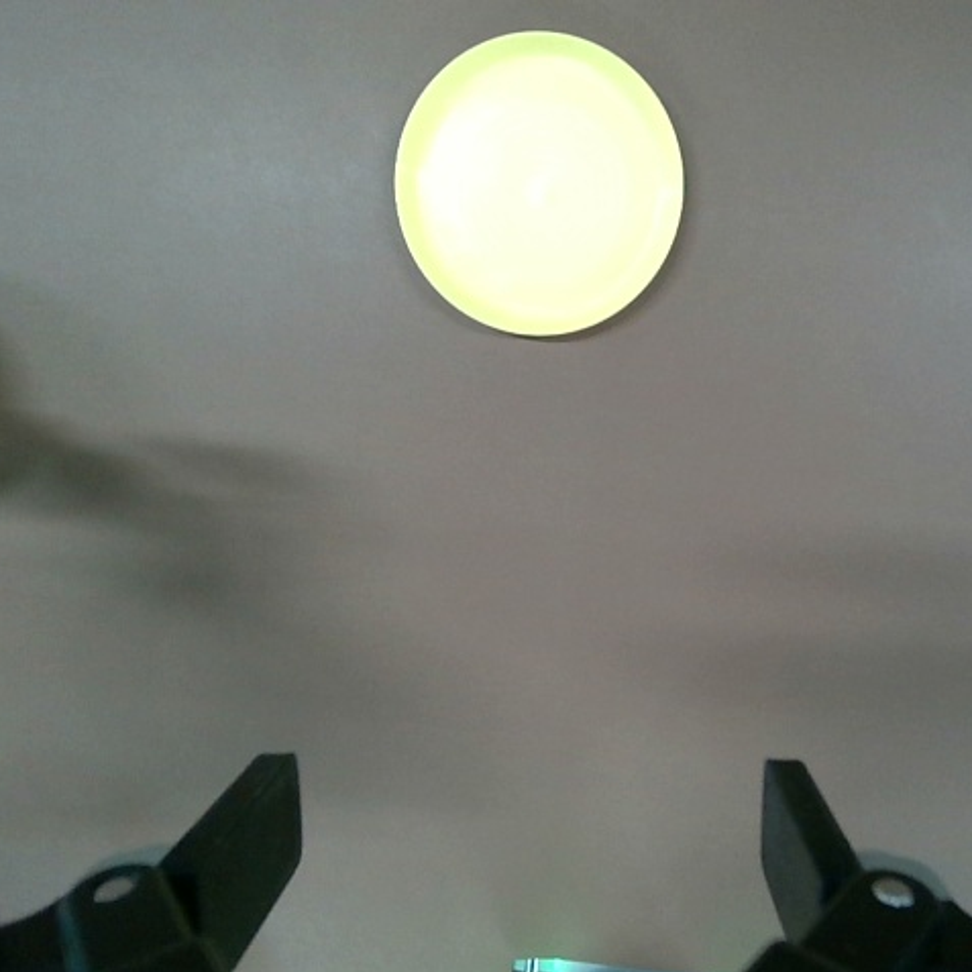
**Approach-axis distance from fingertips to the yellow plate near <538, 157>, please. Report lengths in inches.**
Moving straight along its axis, the tool tip reaches the level of the yellow plate near <538, 157> after 15 inches.

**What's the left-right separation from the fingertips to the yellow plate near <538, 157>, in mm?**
The lateral move that lines the hand up with the yellow plate near <538, 157> is 20 millimetres left.

